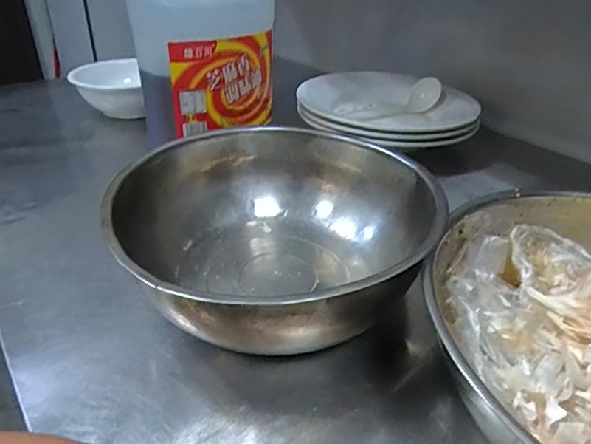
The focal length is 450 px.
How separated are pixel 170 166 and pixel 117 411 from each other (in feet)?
0.754

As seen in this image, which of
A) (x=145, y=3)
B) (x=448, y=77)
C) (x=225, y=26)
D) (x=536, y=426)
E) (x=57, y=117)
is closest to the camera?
(x=536, y=426)

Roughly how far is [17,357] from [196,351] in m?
0.144

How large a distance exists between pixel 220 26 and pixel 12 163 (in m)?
0.376

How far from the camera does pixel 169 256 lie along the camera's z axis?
0.443 m

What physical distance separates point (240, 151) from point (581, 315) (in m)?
0.360

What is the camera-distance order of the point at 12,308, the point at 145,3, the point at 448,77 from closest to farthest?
the point at 12,308 → the point at 145,3 → the point at 448,77

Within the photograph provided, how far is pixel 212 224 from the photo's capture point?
0.495 m

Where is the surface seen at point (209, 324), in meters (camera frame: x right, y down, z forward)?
(-0.059, 0.071, 0.313)

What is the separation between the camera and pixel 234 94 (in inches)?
23.59

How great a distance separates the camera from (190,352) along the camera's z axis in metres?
0.374

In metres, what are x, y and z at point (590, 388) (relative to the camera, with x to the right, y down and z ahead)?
(0.172, 0.097, 0.267)

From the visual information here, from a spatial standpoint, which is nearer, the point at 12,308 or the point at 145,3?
the point at 12,308

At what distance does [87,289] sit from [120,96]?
0.504 meters

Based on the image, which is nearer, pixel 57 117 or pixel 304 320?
pixel 304 320

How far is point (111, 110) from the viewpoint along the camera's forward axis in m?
0.831

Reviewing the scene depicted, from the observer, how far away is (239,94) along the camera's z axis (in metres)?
0.605

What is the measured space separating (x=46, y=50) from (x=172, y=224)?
215.5cm

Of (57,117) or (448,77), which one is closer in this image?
(57,117)

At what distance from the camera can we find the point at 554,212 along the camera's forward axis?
1.439 ft

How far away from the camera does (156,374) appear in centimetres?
35.8

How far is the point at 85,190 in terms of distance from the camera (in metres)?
0.663

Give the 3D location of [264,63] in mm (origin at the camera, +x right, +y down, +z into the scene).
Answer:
(-43, -220, 624)
